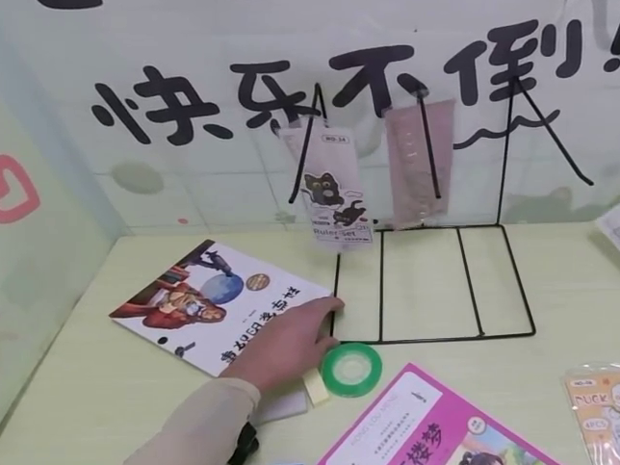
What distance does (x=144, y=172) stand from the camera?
2.172ft

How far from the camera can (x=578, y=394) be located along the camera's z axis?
0.46 metres

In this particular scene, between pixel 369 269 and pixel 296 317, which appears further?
pixel 369 269

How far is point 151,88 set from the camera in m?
0.53

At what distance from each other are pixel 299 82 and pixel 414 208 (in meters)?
0.23

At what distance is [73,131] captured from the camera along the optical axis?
610 mm

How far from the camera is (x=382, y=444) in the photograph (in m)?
0.46

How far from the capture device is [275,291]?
2.077 feet

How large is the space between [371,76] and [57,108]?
14.27 inches

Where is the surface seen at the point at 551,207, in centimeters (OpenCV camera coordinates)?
(35.9, -3.9, 61.6)

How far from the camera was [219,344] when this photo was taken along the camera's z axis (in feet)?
1.91

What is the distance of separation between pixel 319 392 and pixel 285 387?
39 mm

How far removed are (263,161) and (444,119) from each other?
0.24m

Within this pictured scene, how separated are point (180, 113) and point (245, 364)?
0.32 meters

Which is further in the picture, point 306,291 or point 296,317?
point 306,291

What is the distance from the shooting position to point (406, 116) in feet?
1.59

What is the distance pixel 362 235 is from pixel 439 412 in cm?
23.6

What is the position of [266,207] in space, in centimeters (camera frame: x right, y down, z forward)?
(-6.1, -4.2, 67.9)

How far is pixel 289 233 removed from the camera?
0.72 metres

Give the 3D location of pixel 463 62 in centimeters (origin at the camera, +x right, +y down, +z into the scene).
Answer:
(16.2, -20.3, 44.6)

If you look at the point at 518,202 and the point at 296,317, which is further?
the point at 518,202
